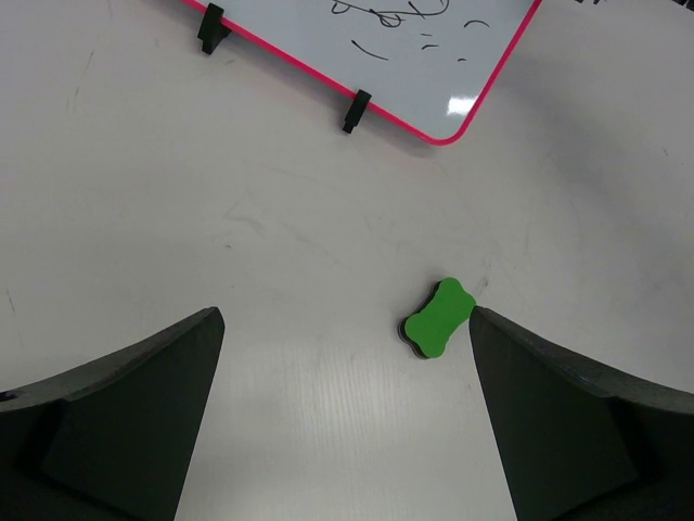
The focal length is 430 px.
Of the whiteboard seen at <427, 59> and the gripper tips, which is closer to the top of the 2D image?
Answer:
The whiteboard seen at <427, 59> is closer to the top edge than the gripper tips.
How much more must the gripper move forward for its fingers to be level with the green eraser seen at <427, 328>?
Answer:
It's 0.105 metres.
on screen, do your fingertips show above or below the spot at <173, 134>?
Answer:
In the photo, the fingertips are below the spot at <173, 134>.
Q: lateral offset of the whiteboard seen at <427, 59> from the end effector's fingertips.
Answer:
Roughly 0.072 metres to the right.
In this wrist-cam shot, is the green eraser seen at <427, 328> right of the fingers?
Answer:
yes
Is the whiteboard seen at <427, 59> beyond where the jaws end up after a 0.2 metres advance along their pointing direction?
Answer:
yes
